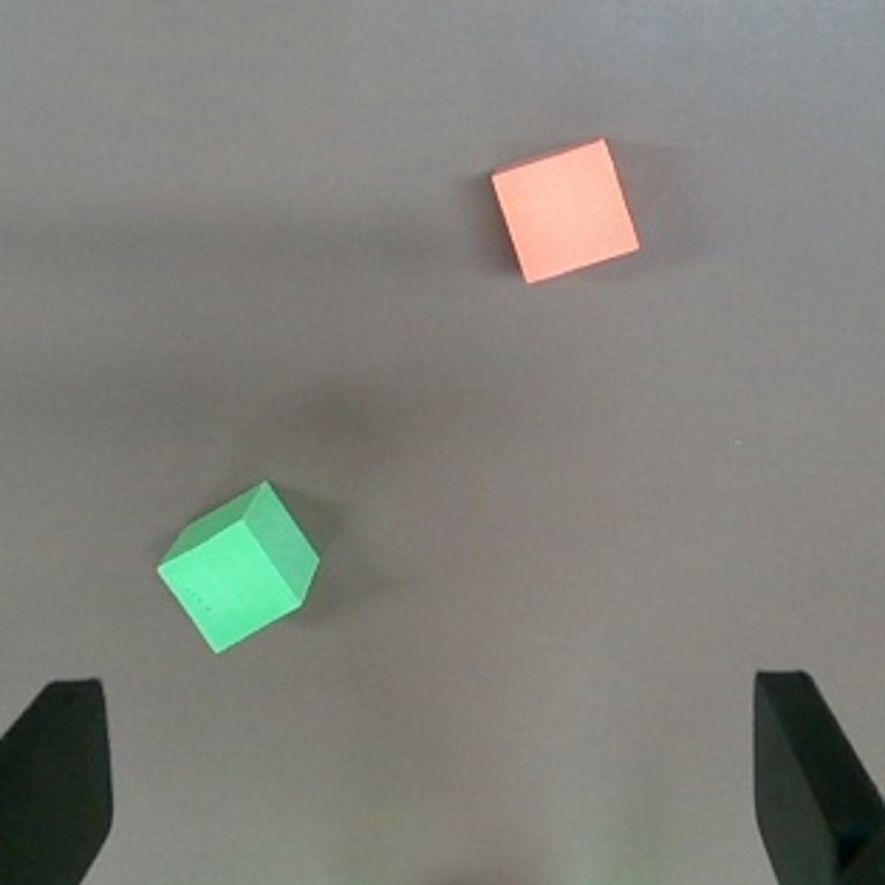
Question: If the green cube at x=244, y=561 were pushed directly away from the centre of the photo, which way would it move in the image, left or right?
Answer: left

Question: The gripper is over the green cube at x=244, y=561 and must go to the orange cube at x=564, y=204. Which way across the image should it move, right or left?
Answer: right

